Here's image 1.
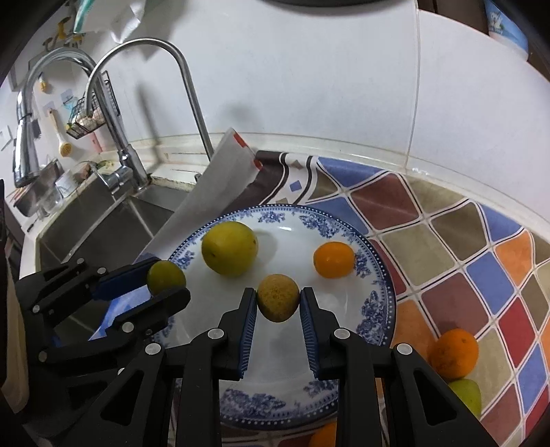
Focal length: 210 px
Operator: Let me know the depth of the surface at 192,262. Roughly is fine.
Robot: The surface at 192,262 sits 8 in from the camera.
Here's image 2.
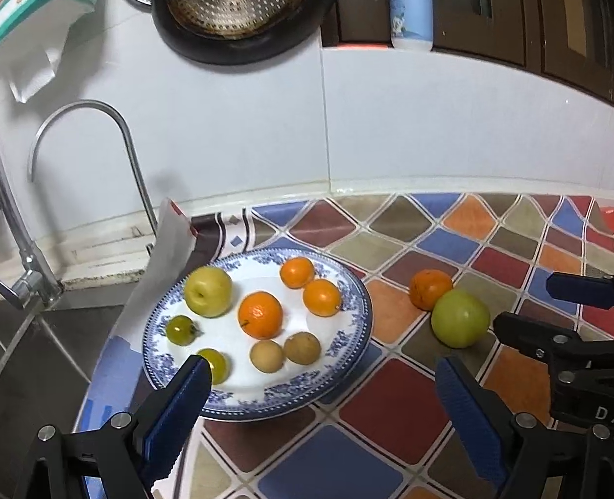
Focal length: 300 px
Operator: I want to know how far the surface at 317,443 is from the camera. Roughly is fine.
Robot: Seen from the camera, the surface at 317,443 lies at a depth of 7 in.
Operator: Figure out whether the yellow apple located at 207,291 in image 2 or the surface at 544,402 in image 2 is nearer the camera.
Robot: Weighing the surface at 544,402 in image 2 against the yellow apple located at 207,291 in image 2 for camera distance, the nearer is the surface at 544,402 in image 2.
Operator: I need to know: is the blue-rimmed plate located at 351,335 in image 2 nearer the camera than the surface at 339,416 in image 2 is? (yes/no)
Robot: No.
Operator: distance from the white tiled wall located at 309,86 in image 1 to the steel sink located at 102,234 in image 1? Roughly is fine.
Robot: The straight-line distance between the white tiled wall located at 309,86 in image 1 and the steel sink located at 102,234 in image 1 is 17 in.
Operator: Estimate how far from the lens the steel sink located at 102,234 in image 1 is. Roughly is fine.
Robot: The camera depth at the steel sink located at 102,234 in image 1 is 13 in.
